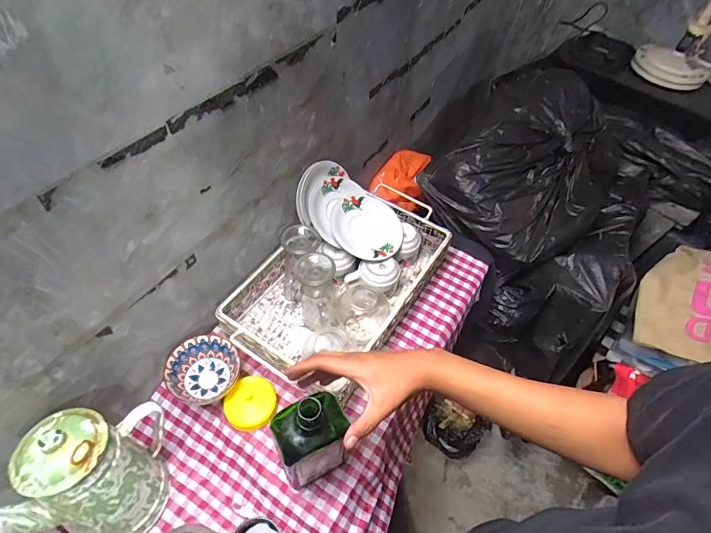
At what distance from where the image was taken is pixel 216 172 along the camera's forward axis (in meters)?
0.554

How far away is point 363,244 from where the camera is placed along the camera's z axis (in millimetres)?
774

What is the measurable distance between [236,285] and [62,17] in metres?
0.479

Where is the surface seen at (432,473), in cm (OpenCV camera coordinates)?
(25.6, 68.9, 133.5)

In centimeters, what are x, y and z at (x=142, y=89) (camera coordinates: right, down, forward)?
(-21.5, -17.9, 40.5)

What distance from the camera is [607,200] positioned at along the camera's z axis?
1.064m

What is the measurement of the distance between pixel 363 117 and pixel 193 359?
0.591 metres

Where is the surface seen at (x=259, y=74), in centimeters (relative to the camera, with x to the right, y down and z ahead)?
(-12.7, -25.5, 53.2)

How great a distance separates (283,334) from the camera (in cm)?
74.1

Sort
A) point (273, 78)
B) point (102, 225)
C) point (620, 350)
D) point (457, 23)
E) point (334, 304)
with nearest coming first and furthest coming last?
point (102, 225)
point (273, 78)
point (334, 304)
point (457, 23)
point (620, 350)

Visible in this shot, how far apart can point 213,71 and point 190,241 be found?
0.231 m

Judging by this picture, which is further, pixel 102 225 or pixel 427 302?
pixel 427 302

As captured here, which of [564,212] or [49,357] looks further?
[564,212]

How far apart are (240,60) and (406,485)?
1.292m

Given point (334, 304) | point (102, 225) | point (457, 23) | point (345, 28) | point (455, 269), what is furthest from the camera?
point (457, 23)

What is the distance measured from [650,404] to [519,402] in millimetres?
114

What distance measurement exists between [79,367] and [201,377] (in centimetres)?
19.5

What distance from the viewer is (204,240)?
59.9cm

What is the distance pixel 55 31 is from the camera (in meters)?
0.317

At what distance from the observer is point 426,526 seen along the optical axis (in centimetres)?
122.7

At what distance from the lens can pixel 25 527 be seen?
0.458m

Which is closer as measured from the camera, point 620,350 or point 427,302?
point 427,302

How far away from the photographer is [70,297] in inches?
17.66
